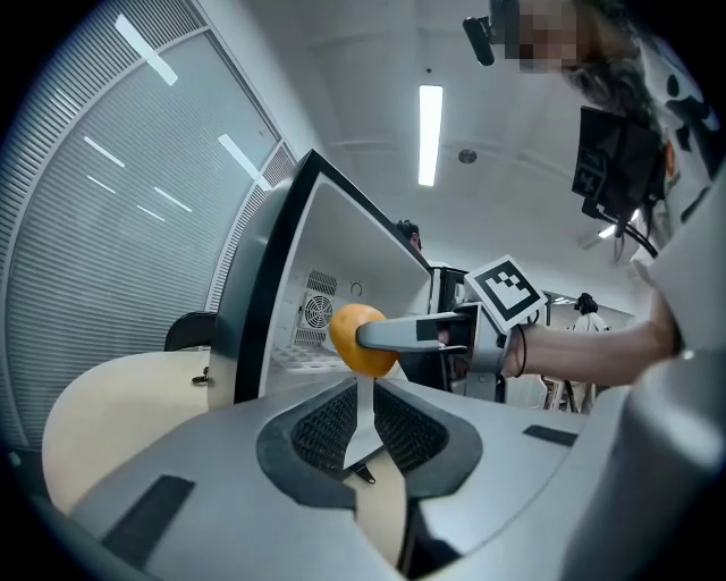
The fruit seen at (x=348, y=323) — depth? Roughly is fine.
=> 0.18 m.
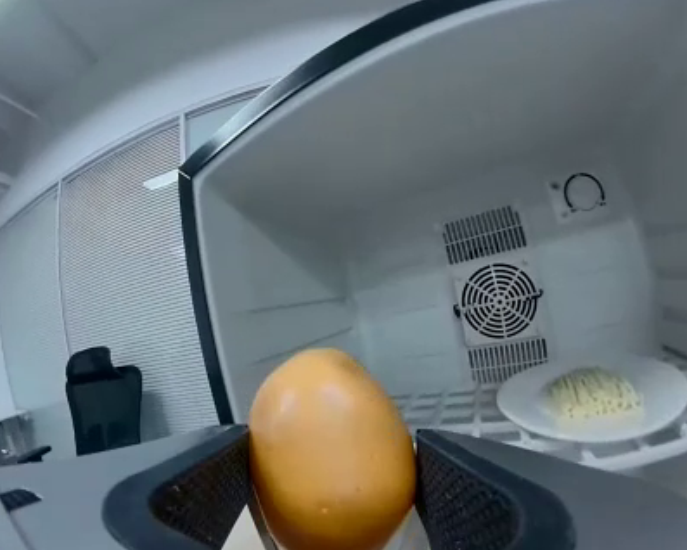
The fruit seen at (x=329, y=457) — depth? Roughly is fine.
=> 0.07 m.
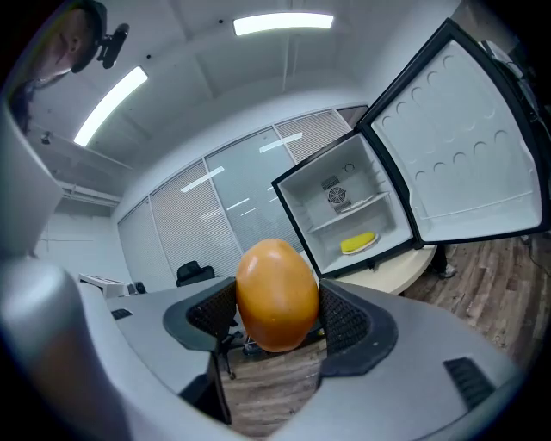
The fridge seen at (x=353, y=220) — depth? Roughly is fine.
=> 0.59 m.
